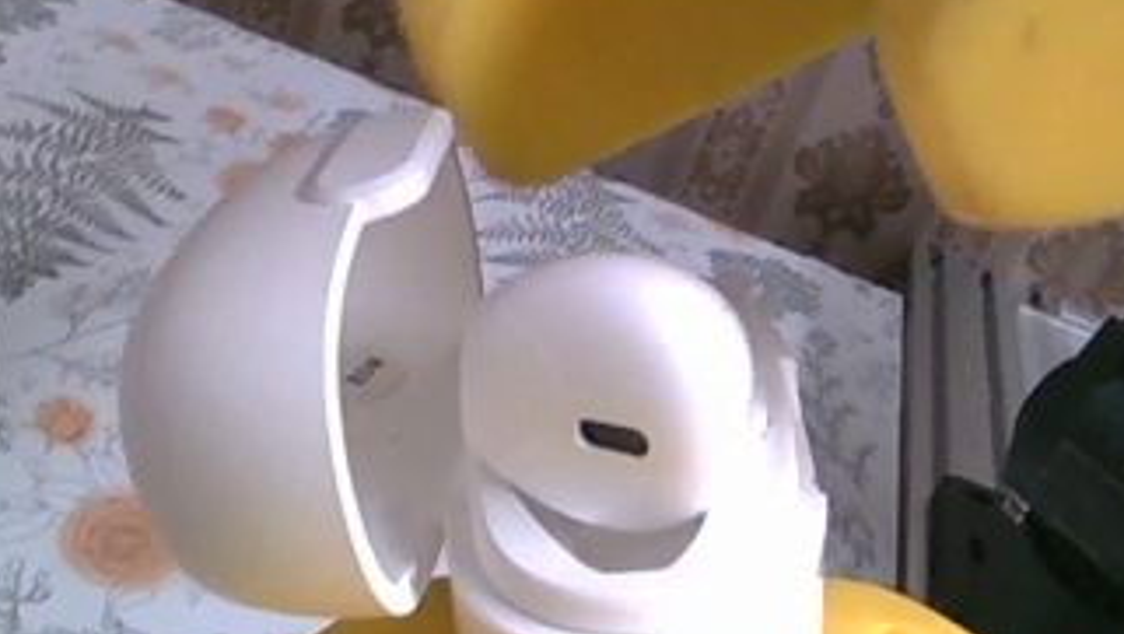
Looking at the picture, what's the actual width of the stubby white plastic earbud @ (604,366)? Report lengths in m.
0.016 m.

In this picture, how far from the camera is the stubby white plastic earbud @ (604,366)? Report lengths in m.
0.070 m.

